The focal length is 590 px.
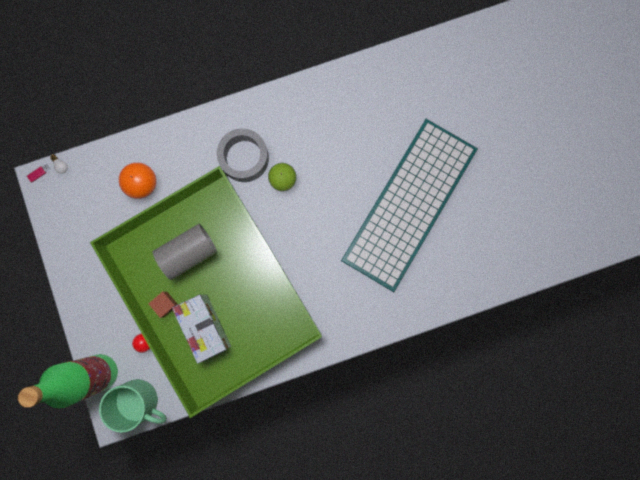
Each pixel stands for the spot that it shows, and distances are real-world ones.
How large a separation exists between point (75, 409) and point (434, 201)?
4.245 ft

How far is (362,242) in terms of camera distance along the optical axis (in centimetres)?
122.6

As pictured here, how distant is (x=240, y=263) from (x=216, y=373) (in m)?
0.23

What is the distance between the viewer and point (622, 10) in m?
1.29

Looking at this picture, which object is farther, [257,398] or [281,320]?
[257,398]

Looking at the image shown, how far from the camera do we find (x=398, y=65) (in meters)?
1.28

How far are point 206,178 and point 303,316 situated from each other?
349mm

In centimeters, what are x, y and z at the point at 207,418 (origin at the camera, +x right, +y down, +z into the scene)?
(-34.6, 54.9, 179.9)

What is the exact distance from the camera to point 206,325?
1146 mm

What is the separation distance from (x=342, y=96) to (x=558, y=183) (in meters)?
0.50

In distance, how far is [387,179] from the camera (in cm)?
125.6

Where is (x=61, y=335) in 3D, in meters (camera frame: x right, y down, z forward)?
(-0.805, 0.298, 1.823)

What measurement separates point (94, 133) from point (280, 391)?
3.329 feet

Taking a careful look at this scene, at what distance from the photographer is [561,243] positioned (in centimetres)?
124.3

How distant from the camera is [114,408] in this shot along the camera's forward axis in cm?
118.7

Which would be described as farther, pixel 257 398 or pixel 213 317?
pixel 257 398

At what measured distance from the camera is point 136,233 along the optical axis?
1.24 meters

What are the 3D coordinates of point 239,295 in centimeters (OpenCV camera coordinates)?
(-16.9, 11.7, 122.9)

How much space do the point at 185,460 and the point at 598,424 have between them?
4.173 feet

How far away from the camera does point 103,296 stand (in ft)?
4.04
